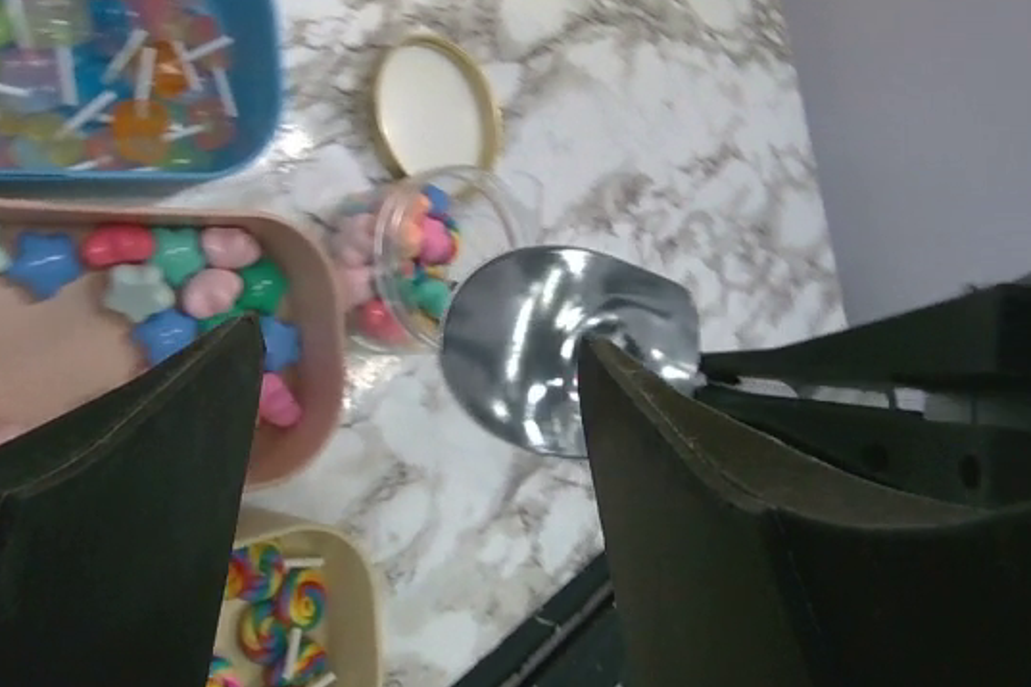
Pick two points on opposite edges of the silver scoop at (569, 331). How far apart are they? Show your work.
Physical span ≈ 6.0 cm
Edges: (569, 248), (569, 455)
Span in pixels = 455 - 248 = 207 px
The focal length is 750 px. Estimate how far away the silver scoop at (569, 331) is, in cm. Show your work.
Depth = focal length * physical span / span in pixels = 750 * 6.0 / 207 = 21.7 cm
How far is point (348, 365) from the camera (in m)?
0.351
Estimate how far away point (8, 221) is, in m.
0.248
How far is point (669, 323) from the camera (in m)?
0.247
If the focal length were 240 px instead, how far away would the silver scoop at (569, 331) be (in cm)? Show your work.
Depth = focal length * physical span / span in pixels = 240 * 6.0 / 207 = 7.0 cm
